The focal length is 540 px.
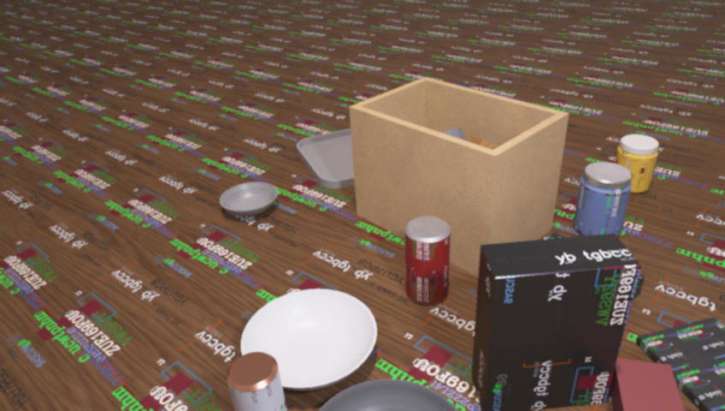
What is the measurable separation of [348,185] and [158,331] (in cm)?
49.5

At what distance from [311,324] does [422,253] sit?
19.1 cm

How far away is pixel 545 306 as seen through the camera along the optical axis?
568mm

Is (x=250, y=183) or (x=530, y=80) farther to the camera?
(x=530, y=80)

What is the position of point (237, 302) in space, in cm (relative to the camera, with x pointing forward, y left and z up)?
(85.2, 19.6, -15.2)

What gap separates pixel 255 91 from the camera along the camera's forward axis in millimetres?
1714

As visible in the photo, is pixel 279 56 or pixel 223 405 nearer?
pixel 223 405

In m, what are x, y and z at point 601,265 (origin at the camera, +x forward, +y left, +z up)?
(0.551, -0.242, -0.060)

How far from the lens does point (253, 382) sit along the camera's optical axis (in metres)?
0.543

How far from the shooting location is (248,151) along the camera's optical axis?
1333 mm

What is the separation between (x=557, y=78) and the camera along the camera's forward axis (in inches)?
65.35

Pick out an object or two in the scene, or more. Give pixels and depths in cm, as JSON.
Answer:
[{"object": "bowl", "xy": [312, 336], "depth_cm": 77.4}, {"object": "jar", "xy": [638, 159], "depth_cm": 102.3}, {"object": "box", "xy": [551, 321], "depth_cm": 57.9}]

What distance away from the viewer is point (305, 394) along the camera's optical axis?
0.693 metres

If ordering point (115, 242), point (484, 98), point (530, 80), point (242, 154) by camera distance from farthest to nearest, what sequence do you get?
1. point (530, 80)
2. point (242, 154)
3. point (115, 242)
4. point (484, 98)

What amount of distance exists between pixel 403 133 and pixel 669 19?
6.151ft

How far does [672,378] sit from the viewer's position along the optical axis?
632 mm

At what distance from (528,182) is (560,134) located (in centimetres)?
9.8

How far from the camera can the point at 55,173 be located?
4.218ft
